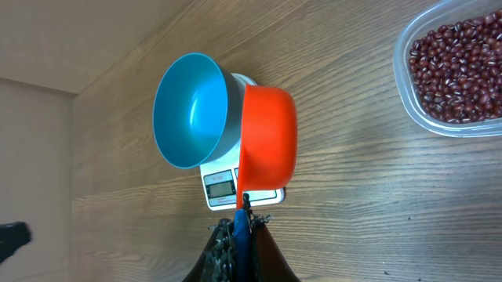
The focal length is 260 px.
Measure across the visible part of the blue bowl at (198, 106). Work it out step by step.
Physical span ≈ 16.3 cm
Edges: (197, 53), (197, 165)
Span in the image = 165 - 53 = 112 px
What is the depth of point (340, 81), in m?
0.334
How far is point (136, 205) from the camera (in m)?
0.622
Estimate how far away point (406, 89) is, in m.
0.223
